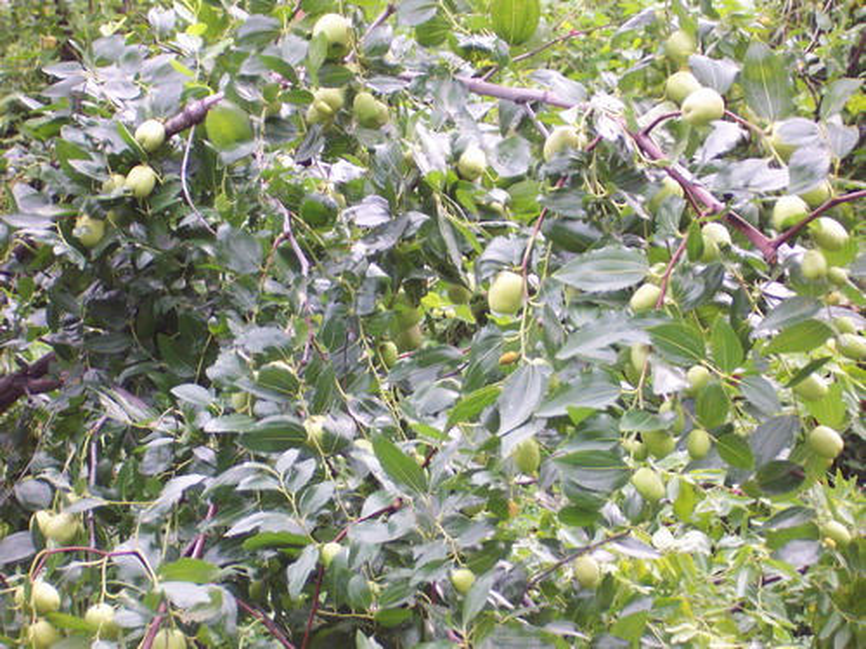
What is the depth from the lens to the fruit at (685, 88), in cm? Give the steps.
Opposite edges: (666, 97), (693, 75)
Real size across the line of sight ≈ 2.4 cm
Size in pixels = √((693 - 666)² + (97 - 75)²) = 35 px
Focal length ≈ 3290 px
Distance from the camera = focal length · real size / size in pixels = 3290 · 2.4 / 35 = 225.6 cm
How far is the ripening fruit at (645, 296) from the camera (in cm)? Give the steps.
Opposite edges: (630, 298), (660, 298)
Real size across the line of sight ≈ 2.0 cm
Size in pixels = 660 - 630 = 30 px
Distance from the camera = focal length · real size / size in pixels = 3290 · 2.0 / 30 = 219.3 cm
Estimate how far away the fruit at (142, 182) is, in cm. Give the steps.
Opposite edges: (152, 168), (130, 194)
Real size across the line of sight ≈ 2.3 cm
Size in pixels = √((152 - 130)² + (194 - 168)²) = 34 px
Distance from the camera = focal length · real size / size in pixels = 3290 · 2.3 / 34 = 222.6 cm
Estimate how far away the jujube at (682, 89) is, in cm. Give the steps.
Opposite edges: (666, 97), (693, 75)
Real size across the line of sight ≈ 2.4 cm
Size in pixels = √((693 - 666)² + (97 - 75)²) = 35 px
Distance from the camera = focal length · real size / size in pixels = 3290 · 2.4 / 35 = 225.6 cm
